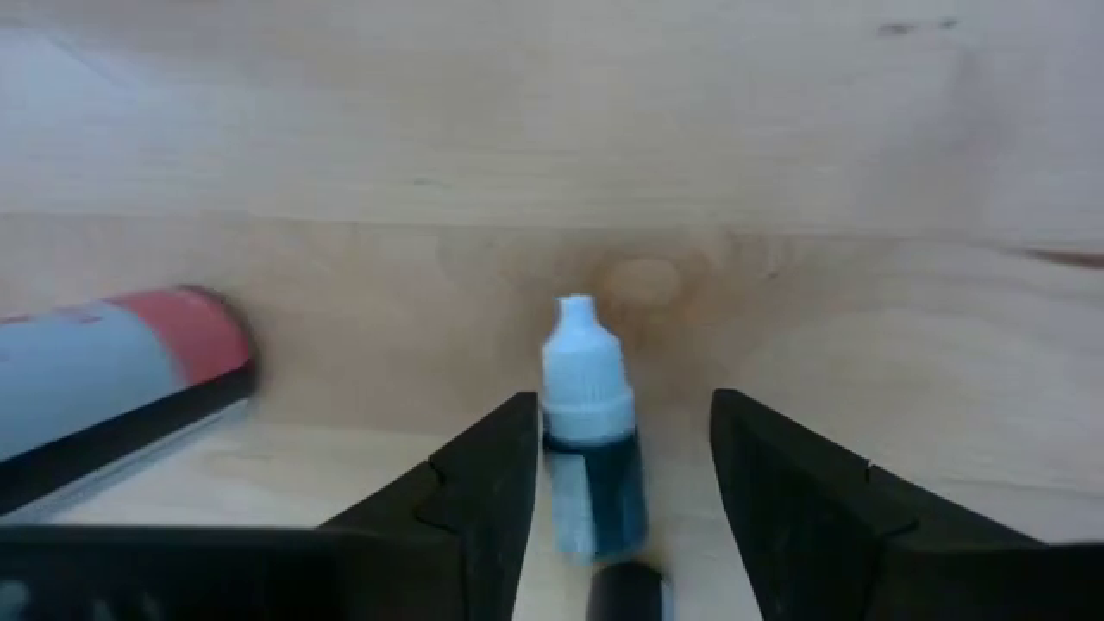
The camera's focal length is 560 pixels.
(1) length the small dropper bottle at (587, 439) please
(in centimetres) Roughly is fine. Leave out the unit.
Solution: 5
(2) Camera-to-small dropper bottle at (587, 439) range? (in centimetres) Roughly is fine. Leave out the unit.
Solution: 9
